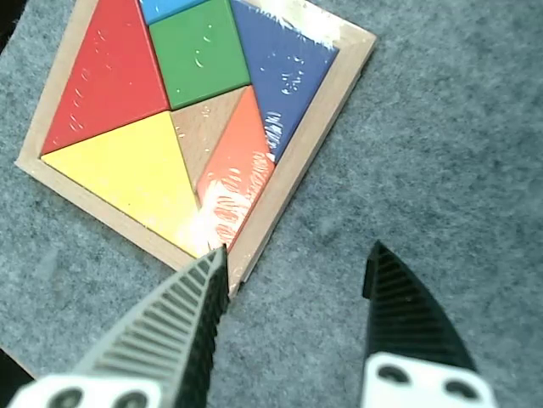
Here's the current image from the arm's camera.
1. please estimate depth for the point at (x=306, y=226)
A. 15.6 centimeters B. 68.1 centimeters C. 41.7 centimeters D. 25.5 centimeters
A
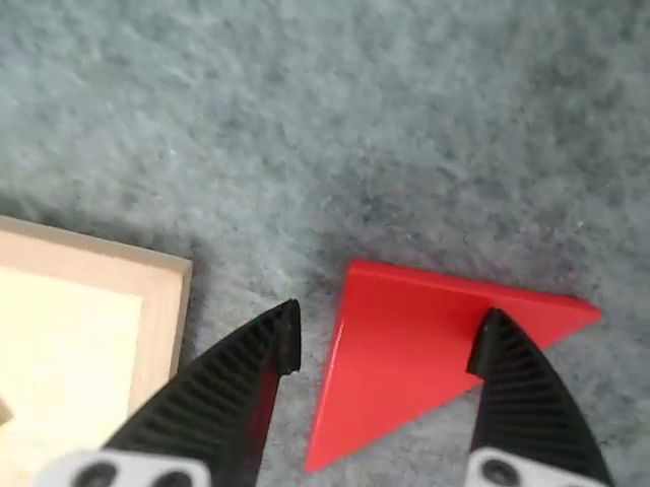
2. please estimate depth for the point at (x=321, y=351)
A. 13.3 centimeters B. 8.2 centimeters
A
